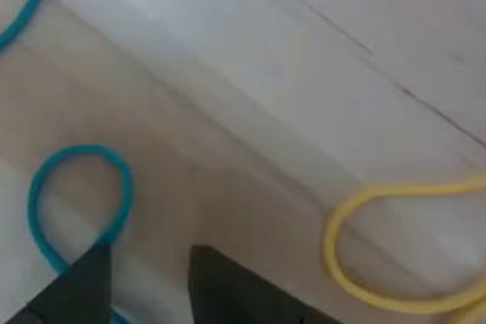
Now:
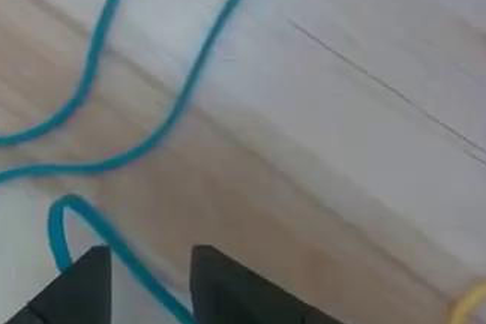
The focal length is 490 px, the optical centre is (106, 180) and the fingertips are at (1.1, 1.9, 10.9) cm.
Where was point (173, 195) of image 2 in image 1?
[32, 101]
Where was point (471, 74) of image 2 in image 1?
out of view
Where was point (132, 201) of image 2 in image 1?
out of view
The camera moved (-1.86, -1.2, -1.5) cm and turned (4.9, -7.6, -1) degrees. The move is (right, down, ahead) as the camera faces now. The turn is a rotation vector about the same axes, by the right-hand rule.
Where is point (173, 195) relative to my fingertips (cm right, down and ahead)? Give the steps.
In image 1: (32, 101)
Lens distortion: small
With the camera's turn undone = (32, 101) rotated by (-4.9, 7.6, 1) degrees = (99, 144)
Parallax in x = 99 − 173 = -74 px
Pixels from centre = 99 − 106 = -7 px
Depth = (focal length × move right − pixels from centre × move ahead) / parallax = (490 × (-1.86) − (-7) × (-1.5)) / (-74) = (-911.4 − 10.5) / (-74) = -921.9 / (-74) = 12.5 cm
Right of the camera = (x − centre x) × depth / focal length = (173 − 106) × 12.5 / 490 = 1.7 cm
Down from the camera = (y − centre y) × depth / focal length = (195 − 180) × 12.5 / 490 = 0.4 cm
From the fingertips = (right, down, depth) − fingertips = (1.7, 0.4, 12.5) − (1.1, 1.9, 10.9) = (0.6, -1.5, 1.6) cm
Would the fingertips close on that exact spot? no
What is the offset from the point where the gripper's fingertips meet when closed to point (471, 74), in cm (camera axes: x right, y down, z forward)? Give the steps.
In image 1: out of view, so can't triangulate
Depth ≈ 11.2 cm
Right of the camera ≈ 8.5 cm
Down from the camera ≈ -2.5 cm
From the fingertips = (right, down, depth) − fingertips = (8.5, -2.5, 11.2) − (1.1, 1.9, 10.9) = (7.4, -4.4, 0.3) cm
Would the fingertips close on that exact spot? no
